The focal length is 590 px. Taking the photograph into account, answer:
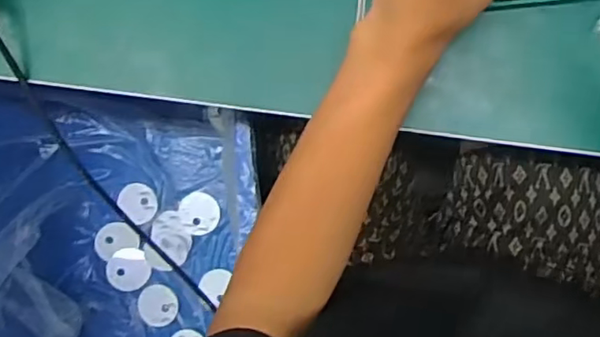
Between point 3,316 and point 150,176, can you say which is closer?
point 3,316

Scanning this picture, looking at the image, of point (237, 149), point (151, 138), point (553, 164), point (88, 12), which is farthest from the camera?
point (151, 138)

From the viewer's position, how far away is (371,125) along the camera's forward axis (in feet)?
1.232

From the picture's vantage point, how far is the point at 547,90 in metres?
0.399

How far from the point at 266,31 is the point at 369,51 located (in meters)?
0.094

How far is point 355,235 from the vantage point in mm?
415

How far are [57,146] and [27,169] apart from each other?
0.162 ft

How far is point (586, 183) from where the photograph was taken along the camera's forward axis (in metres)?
0.527

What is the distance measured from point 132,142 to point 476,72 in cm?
60.2

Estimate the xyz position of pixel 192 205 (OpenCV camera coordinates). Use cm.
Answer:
(-15.8, 5.5, 89.8)

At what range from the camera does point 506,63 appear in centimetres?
39.7

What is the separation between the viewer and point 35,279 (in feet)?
2.635

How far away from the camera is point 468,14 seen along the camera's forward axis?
336mm

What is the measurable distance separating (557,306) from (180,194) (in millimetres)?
596

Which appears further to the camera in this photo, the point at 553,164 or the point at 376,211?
the point at 376,211

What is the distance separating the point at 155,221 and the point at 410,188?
41.5 centimetres

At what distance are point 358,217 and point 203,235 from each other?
20.36 inches

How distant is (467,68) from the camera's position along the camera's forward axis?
40.1 cm

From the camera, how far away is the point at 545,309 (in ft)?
1.410

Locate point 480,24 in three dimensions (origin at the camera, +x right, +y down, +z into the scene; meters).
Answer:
(0.123, -0.098, 0.392)

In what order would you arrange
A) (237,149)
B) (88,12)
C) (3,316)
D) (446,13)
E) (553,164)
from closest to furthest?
1. (446,13)
2. (88,12)
3. (553,164)
4. (237,149)
5. (3,316)

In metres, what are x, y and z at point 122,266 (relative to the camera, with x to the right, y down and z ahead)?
(-0.260, 0.144, 0.901)
